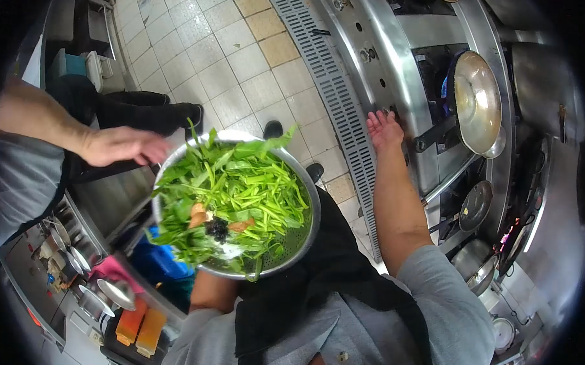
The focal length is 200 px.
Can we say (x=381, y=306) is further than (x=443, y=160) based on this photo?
No

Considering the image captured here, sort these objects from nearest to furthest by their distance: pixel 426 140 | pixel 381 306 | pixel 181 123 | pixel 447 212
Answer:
pixel 381 306 < pixel 426 140 < pixel 447 212 < pixel 181 123

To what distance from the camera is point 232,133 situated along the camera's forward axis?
44.48 inches

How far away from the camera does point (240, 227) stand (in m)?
0.222

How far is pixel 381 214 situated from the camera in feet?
1.161

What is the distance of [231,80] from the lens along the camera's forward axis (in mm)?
1005

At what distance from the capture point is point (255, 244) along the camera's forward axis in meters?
0.242

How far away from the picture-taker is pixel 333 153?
1.250 m

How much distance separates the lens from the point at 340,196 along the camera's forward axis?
1362 millimetres

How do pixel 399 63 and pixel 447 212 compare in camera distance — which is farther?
pixel 447 212

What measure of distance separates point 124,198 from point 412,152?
3.713 ft

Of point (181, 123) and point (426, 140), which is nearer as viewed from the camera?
point (426, 140)

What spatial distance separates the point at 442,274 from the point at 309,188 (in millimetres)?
220

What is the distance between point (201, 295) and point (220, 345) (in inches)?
7.24

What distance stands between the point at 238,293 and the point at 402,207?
1.198 feet

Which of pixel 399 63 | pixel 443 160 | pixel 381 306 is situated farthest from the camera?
pixel 443 160

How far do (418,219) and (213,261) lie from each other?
37.3 centimetres

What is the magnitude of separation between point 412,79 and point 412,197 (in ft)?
0.965

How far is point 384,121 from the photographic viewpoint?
51.9 cm

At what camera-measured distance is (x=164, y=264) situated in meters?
0.726

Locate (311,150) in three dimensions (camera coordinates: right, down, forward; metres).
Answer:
(0.120, -0.198, 1.233)

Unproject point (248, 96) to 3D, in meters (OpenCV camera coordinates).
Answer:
(-0.259, -0.507, 1.069)

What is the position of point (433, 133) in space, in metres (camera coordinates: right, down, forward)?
(0.272, -0.096, 0.302)
